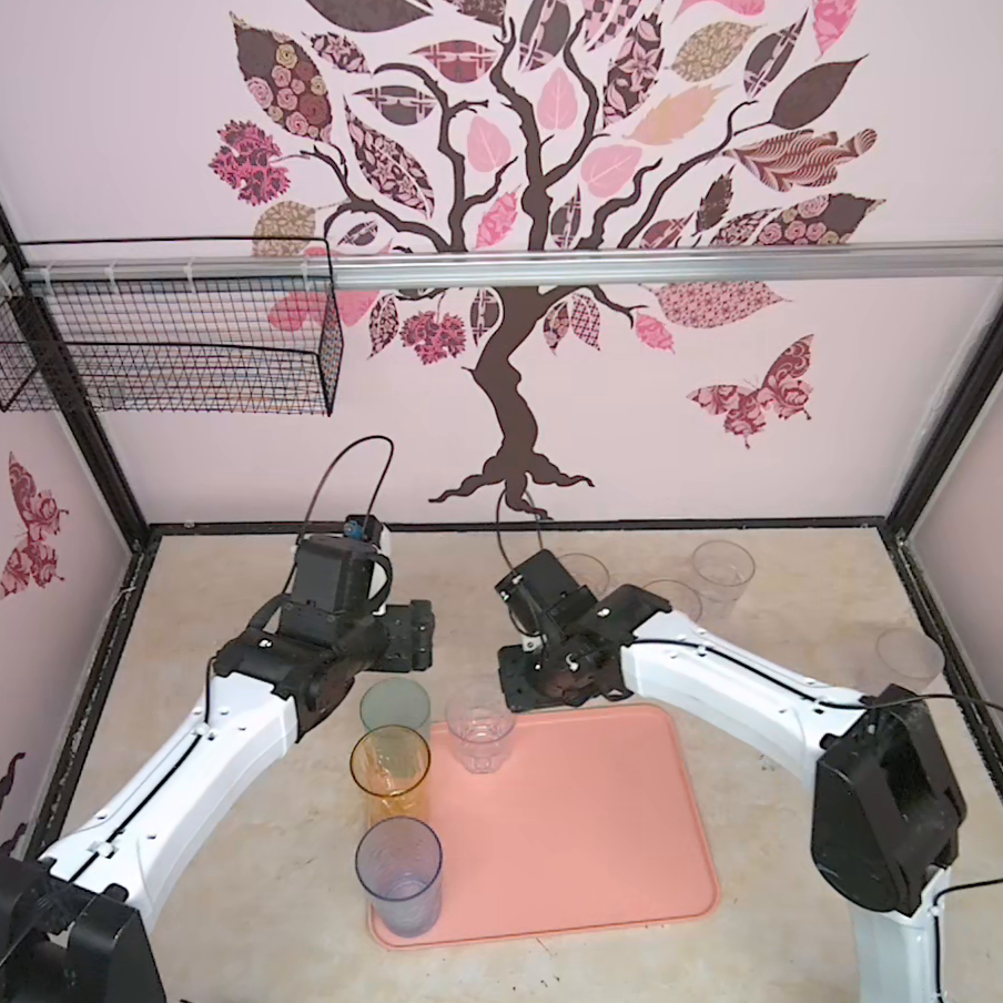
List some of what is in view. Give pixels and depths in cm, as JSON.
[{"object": "blue plastic cup", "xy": [399, 858], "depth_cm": 80.3}, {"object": "clear cup", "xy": [717, 574], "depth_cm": 112.7}, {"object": "black wire basket", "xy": [84, 327], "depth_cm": 96.1}, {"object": "clear dotted cup right row", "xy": [911, 656], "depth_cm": 100.7}]
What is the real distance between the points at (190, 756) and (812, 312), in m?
0.923
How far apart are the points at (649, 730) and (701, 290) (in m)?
0.552
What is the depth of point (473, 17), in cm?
76.2
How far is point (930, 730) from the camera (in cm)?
52.9
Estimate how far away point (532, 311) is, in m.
1.016
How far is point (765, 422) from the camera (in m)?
1.164
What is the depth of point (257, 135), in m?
0.841
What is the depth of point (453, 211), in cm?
91.4
